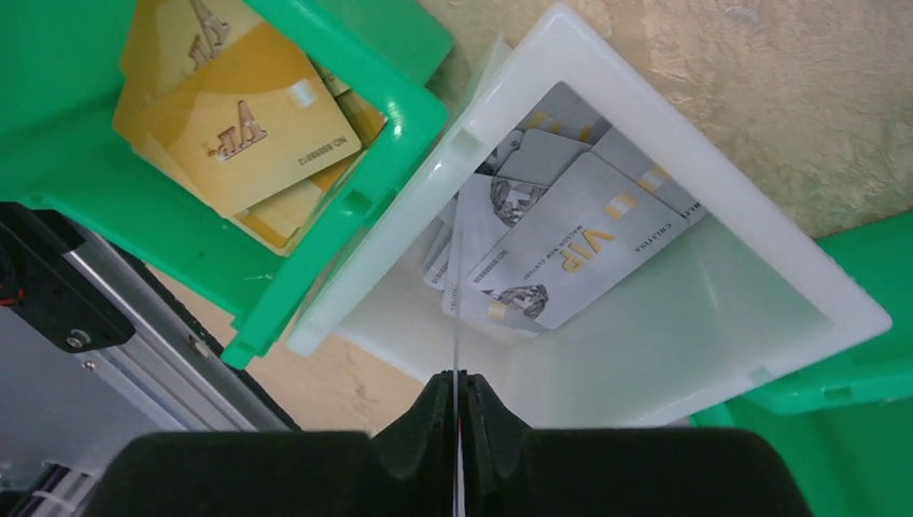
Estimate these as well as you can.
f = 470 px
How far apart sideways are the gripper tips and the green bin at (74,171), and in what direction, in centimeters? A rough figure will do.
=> left by 16 cm
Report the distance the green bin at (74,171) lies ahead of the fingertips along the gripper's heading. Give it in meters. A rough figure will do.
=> around 0.09 m
